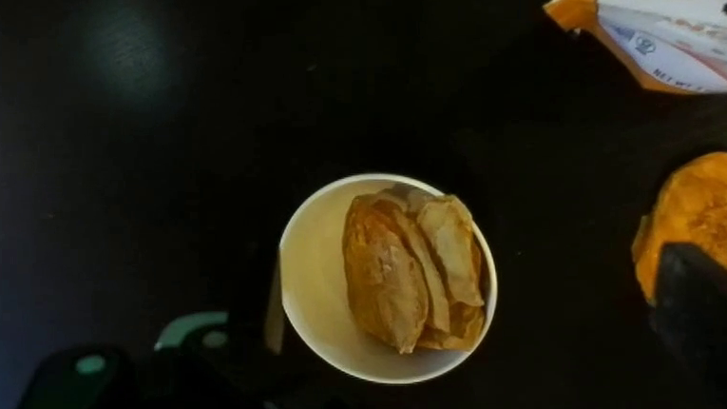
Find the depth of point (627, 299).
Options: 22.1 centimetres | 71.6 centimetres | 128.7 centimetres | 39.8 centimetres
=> 39.8 centimetres
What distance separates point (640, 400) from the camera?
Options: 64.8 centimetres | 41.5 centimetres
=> 41.5 centimetres
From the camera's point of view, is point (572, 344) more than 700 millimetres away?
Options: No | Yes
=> No
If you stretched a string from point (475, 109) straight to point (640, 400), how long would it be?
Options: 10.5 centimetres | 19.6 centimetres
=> 19.6 centimetres
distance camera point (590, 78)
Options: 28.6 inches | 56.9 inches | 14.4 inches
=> 14.4 inches
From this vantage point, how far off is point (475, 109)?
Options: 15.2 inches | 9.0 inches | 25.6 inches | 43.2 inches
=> 15.2 inches
